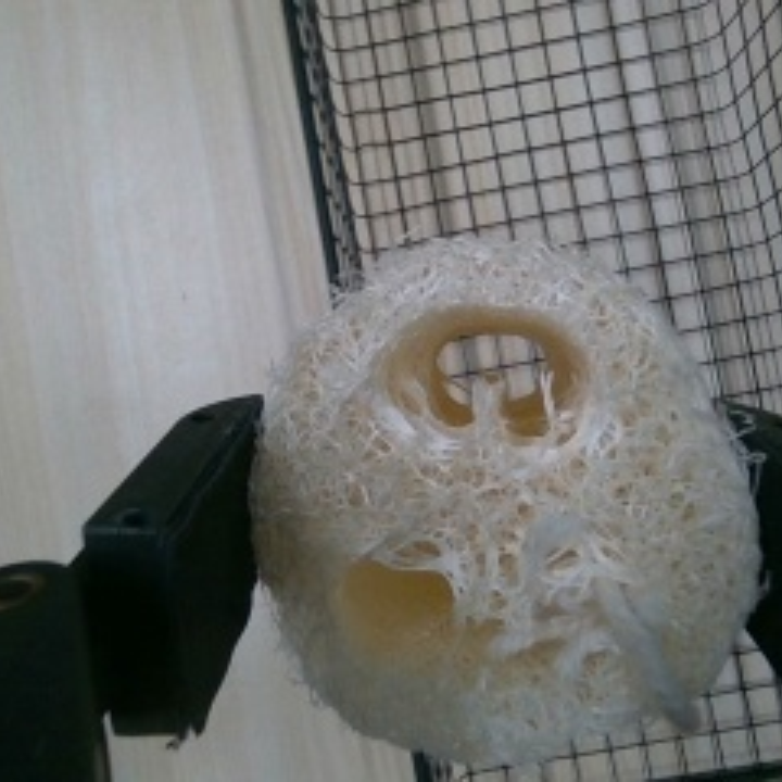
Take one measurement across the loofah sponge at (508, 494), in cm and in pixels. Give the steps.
True size ≈ 5.8 cm
Opposite edges: (259, 553), (735, 442)
Size in the image = √((735 − 259)² + (553 − 442)²) = 489 px
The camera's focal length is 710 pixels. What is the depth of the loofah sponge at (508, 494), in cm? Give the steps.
Depth = focal length × true size ÷ size in the image = 710 × 5.8 ÷ 489 = 8.4 cm
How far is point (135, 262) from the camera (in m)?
0.272
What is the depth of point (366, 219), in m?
0.266
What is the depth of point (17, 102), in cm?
27.7
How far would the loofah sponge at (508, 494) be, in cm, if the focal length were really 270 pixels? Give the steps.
Depth = focal length × true size ÷ size in the image = 270 × 5.8 ÷ 489 = 3.2 cm
